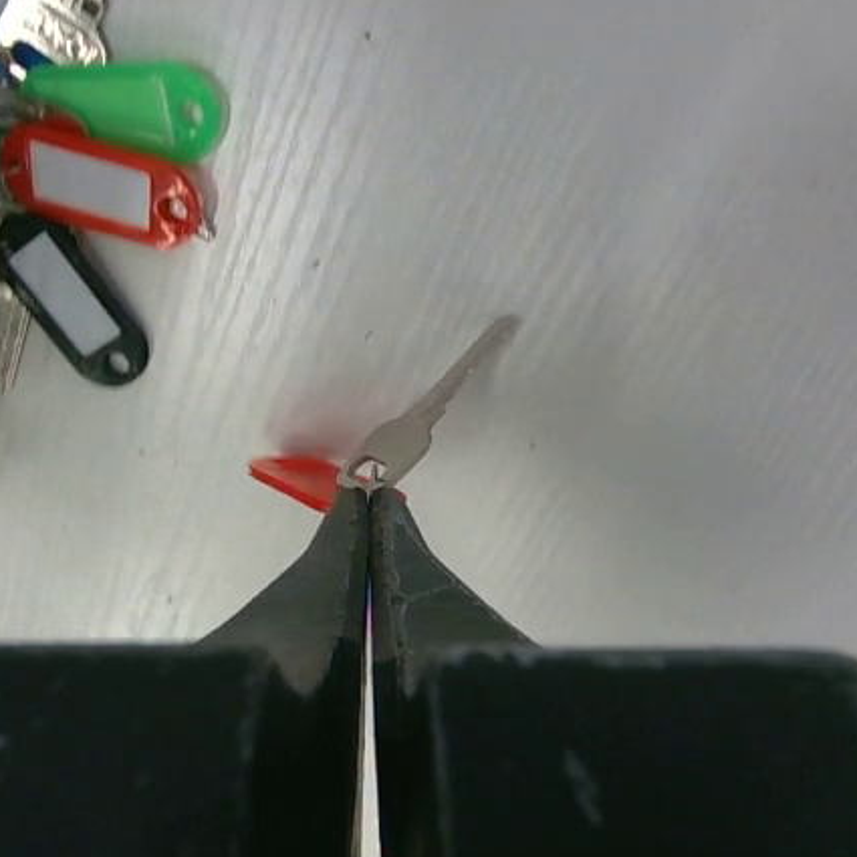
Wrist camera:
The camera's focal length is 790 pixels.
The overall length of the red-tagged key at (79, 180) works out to 50 mm.
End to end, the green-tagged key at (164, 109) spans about 46 mm.
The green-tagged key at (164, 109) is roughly 18 mm across.
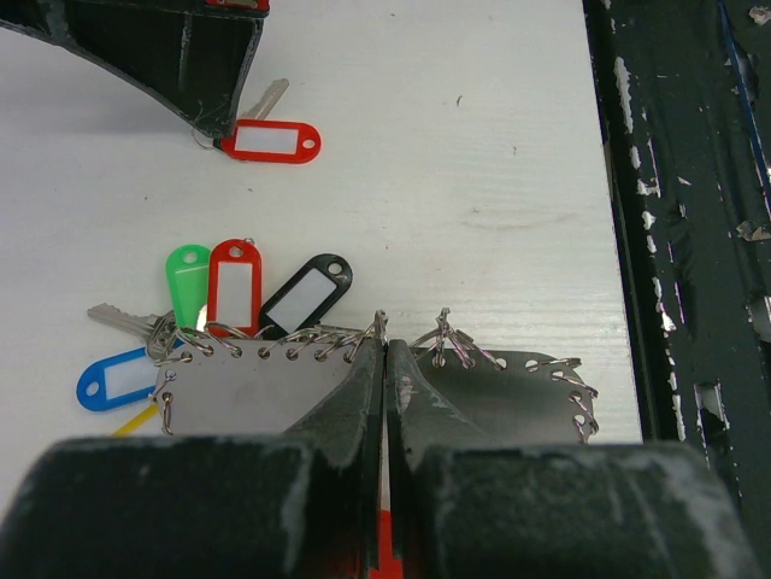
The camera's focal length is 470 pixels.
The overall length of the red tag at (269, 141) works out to 48 mm.
